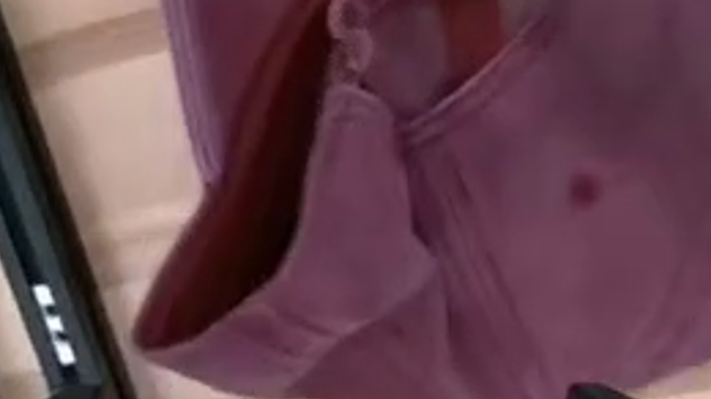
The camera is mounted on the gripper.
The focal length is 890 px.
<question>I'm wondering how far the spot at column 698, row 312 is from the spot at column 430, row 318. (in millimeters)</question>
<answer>Straight line: 75 millimeters.</answer>
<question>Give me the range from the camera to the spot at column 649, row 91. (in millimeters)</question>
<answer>It's about 237 millimeters away.</answer>
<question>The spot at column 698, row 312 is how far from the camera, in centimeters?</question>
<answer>25.9 centimeters, roughly.</answer>
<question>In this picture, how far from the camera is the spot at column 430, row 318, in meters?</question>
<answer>0.262 meters from the camera.</answer>
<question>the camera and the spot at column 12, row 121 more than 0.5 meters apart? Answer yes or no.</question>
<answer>no</answer>
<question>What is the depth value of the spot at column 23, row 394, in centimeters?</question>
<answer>Estimated at 31.2 centimeters.</answer>
